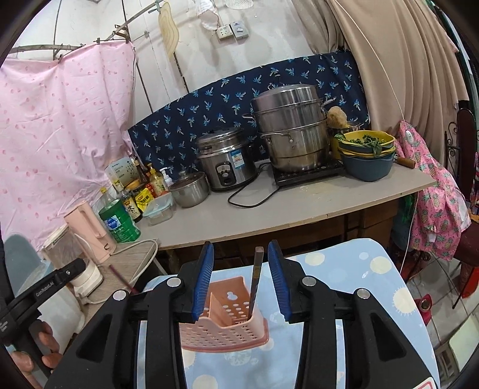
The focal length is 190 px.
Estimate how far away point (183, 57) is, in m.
0.857
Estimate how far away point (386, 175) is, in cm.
54.0
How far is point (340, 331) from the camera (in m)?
0.226
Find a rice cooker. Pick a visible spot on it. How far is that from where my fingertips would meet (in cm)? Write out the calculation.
Where the fingertips would meet: at (242, 252), depth ≈ 12.9 cm
Rice cooker: at (225, 156), depth ≈ 76.1 cm
Ahead = object depth - fingertip depth = 76.1 - 12.9 = 63.2 cm
Right of the fingertips ≈ -6.6 cm
Down from the fingertips ≈ -22.5 cm
Straight-line distance = √(ahead² + right² + down²) = √(63.2² + (-6.6)² + (-22.5)²) = 67.4 cm
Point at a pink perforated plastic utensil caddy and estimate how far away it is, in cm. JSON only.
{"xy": [223, 329], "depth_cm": 22.2}
